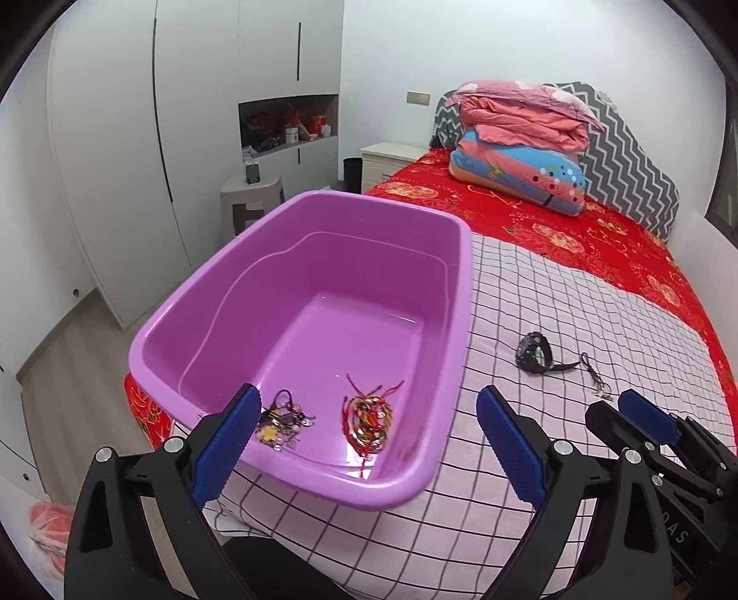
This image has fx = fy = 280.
- Tell me the distance from the viewpoint to the purple tub at (x=464, y=286). I need it in mm.
- 251 mm
- Which sits closer to the camera, the stool at (x=252, y=194) or the red quilt at (x=554, y=231), in this frame?
- The red quilt
- Distance to the spot at pixel (x=288, y=459) exceeds distance to the spot at pixel (x=569, y=451) by how much in mm?
- 71 mm
- Give an estimate of the distance between the red quilt at (x=554, y=231) and the stool at (x=252, y=194). I need it in mm.
- 1263 mm
- I'd like the distance from the camera to the spot at pixel (x=306, y=245). I need it in mm.
- 425 mm
- depth from camera for the spot at pixel (x=290, y=196)
I need it in mm.
- 1910 mm
- distance the purple tub at (x=464, y=286) and the spot at pixel (x=341, y=358)
I need it in mm.
- 224 mm
